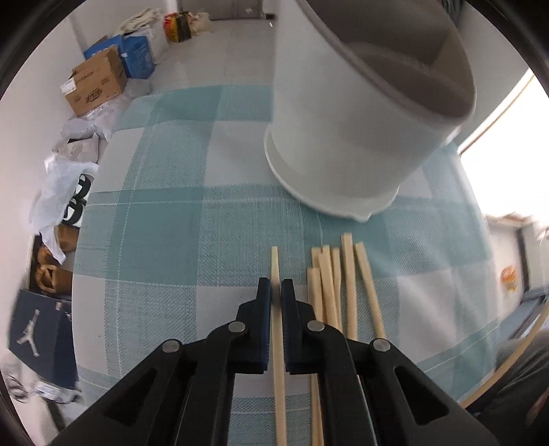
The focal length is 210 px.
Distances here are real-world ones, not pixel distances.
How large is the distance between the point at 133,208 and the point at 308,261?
0.13m

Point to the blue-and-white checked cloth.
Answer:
[172, 222]

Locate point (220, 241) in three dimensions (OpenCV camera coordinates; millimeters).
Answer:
(-35, 4, 133)

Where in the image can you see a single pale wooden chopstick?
(275, 261)

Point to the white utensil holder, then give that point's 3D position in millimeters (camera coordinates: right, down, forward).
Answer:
(343, 137), at (29, -41, 79)

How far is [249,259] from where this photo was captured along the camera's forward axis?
132 millimetres

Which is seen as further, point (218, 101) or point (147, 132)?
point (218, 101)

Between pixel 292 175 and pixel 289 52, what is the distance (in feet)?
0.26

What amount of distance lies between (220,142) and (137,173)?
7.5 cm

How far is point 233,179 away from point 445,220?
206 mm

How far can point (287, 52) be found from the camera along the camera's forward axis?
0.207ft

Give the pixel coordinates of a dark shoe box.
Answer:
[41, 339]

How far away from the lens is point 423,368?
113mm

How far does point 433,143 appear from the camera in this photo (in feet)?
0.22

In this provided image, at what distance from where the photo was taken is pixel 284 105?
93 mm

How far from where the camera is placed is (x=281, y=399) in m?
0.10

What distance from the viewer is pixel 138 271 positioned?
4.70 inches

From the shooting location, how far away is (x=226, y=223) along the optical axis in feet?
0.45

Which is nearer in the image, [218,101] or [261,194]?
[261,194]

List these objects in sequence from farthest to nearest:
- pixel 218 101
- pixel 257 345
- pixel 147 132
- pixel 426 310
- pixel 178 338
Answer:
pixel 218 101 → pixel 147 132 → pixel 426 310 → pixel 178 338 → pixel 257 345

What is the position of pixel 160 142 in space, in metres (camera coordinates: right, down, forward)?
(-0.100, -0.080, 0.154)
